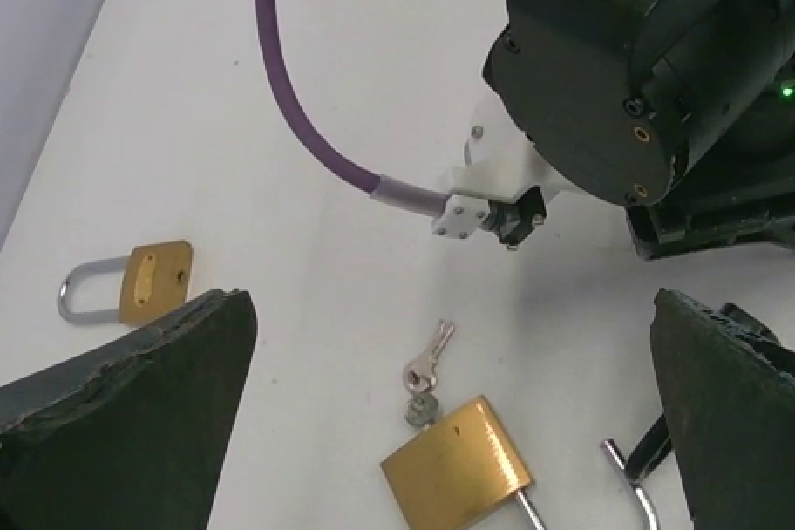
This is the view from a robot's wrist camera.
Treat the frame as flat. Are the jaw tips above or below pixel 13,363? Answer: above
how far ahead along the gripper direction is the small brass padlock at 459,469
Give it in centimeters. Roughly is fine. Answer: 4
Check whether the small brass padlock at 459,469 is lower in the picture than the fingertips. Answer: yes
